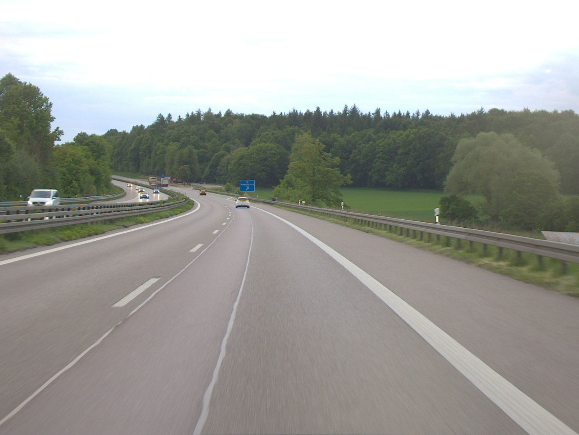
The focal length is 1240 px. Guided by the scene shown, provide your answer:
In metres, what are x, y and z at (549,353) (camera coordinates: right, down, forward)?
(2.53, 1.31, 12.04)

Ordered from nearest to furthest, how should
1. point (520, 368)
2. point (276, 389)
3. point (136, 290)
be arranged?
point (276, 389)
point (520, 368)
point (136, 290)

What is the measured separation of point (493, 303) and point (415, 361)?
6.52 m

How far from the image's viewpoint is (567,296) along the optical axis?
1905 cm

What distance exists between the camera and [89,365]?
10929 millimetres

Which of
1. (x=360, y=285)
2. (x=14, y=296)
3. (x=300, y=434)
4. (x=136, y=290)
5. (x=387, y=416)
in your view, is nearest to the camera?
(x=300, y=434)

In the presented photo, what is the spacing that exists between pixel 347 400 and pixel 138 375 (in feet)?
6.80

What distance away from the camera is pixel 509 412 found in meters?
8.79

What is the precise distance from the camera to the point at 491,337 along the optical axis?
13.4 metres

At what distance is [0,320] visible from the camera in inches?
574

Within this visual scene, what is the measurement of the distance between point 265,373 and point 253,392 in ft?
3.32

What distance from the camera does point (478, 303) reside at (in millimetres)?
17571

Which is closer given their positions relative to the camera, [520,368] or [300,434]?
[300,434]

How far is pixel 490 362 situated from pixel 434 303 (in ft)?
20.2

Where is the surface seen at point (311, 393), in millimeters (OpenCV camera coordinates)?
(168, 1328, 9468)

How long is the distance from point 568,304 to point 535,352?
5611 millimetres

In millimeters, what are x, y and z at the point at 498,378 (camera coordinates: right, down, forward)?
(1745, 1333, 10382)

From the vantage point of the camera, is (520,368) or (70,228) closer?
(520,368)

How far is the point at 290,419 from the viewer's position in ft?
27.5

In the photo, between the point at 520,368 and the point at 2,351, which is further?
the point at 2,351

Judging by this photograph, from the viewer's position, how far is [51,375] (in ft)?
34.0

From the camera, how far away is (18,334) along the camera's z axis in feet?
44.1

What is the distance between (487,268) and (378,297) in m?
8.06
